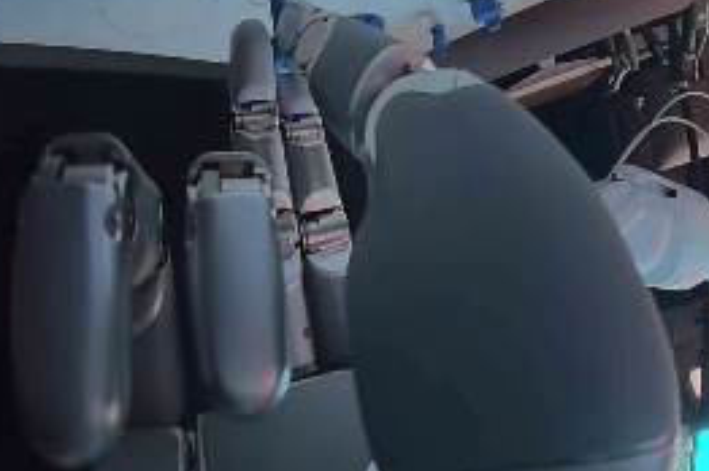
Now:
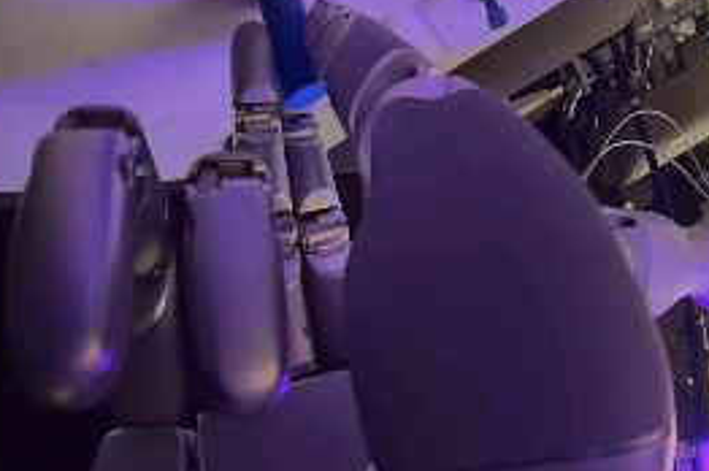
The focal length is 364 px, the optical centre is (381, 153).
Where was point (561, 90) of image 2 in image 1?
[609, 62]
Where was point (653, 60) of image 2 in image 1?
[705, 51]
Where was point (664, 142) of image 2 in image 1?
[707, 133]
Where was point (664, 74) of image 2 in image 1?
out of view
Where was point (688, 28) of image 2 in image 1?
out of view
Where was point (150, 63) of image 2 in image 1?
out of view
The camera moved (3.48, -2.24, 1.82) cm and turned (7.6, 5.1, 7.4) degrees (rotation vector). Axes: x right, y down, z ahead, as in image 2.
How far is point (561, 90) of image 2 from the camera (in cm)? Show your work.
Same point in image 1: (609, 62)
Lens distortion: too large to triangulate
Depth ~ 162.9 cm
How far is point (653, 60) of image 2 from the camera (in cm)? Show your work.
Same point in image 1: (705, 51)
Lens distortion: too large to triangulate
Depth ~ 134.2 cm
